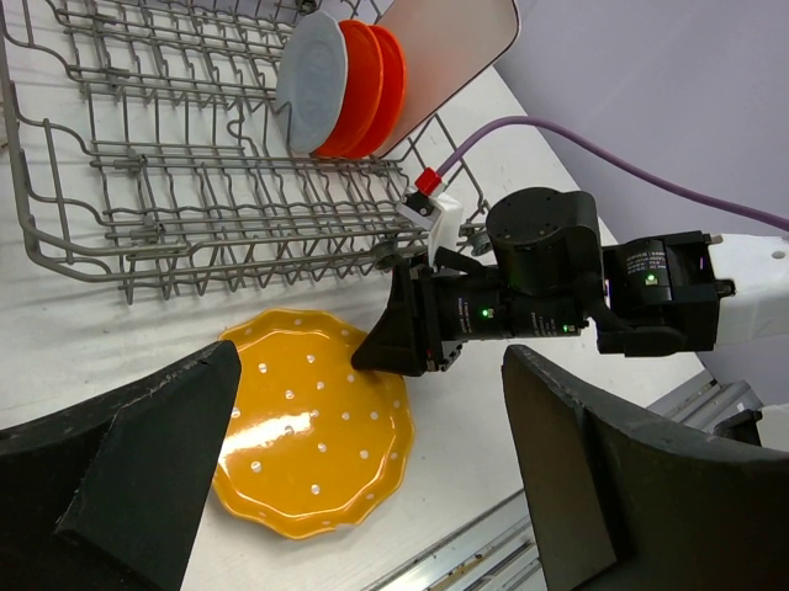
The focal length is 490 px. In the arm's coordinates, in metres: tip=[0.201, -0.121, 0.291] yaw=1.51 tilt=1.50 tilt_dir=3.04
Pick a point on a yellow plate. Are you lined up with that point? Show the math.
Yellow plate: pixel (318, 437)
Going straight down, the gripper lands at: (212, 514)
Gap right in the picture ≈ 0.075 m
Gap up in the picture ≈ 0.067 m
Picture right, in the arm's axes = (cos(yaw), sin(yaw)) = (cos(1.51), sin(1.51)) = (0.061, 0.998)
Picture up, in the arm's axes = (-sin(yaw), cos(yaw)) = (-0.998, 0.061)
Move = gap right × picture right + gap up × picture up = 0.075 × (0.061, 0.998) + 0.067 × (-0.998, 0.061) = (-0.062, 0.079) m
New position = tip + move = (0.201, -0.121) + (-0.062, 0.079) = (0.139, -0.042) m
Distance to move = √((-0.062)² + 0.079²) = 0.100 m
Lined up (within 0.02 m)? 0.100 ≥ 0.02, so no
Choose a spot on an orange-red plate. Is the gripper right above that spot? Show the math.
Orange-red plate: pixel (365, 62)
Going straight down, the gripper lands at: (212, 514)
Gap right in the picture ≈ 0.048 m
Gap up in the picture ≈ 0.423 m
Picture right, in the arm's axes = (cos(yaw), sin(yaw)) = (cos(1.51), sin(1.51)) = (0.061, 0.998)
Picture up, in the arm's axes = (-sin(yaw), cos(yaw)) = (-0.998, 0.061)
Move = gap right × picture right + gap up × picture up = 0.048 × (0.061, 0.998) + 0.423 × (-0.998, 0.061) = (-0.419, 0.074) m
New position = tip + move = (0.201, -0.121) + (-0.419, 0.074) = (-0.218, -0.047) m
Distance to move = √((-0.419)² + 0.074²) = 0.425 m
Lined up (within 0.02 m)? 0.425 ≥ 0.02, so no
